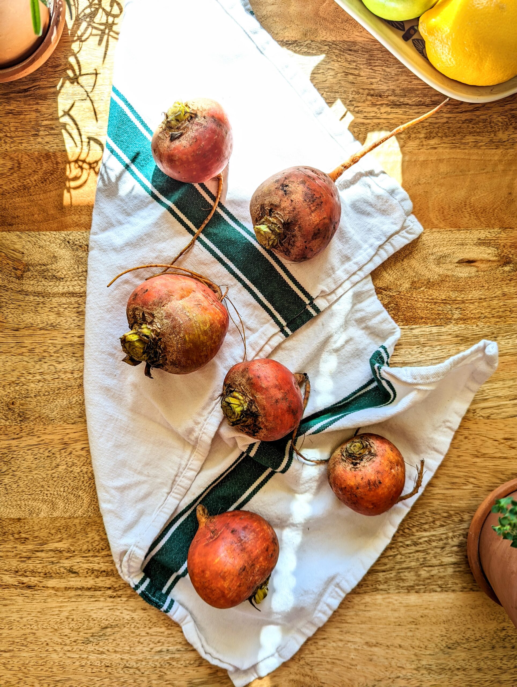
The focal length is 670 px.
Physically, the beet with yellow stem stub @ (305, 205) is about 0.169 m in length.
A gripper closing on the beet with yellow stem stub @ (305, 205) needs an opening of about 0.060 m.
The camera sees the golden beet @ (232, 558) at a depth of 0.481 m.
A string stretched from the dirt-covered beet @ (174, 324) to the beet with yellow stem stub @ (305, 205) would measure 0.125 m.
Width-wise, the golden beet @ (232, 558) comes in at 0.062 m.
